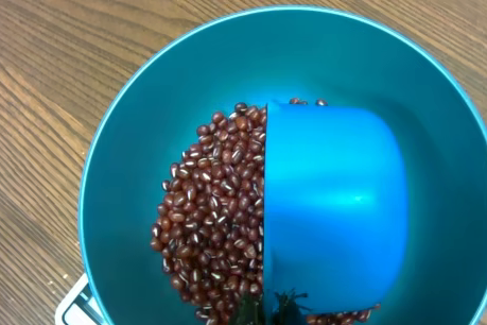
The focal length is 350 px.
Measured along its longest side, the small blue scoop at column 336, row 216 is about 7.3 cm.
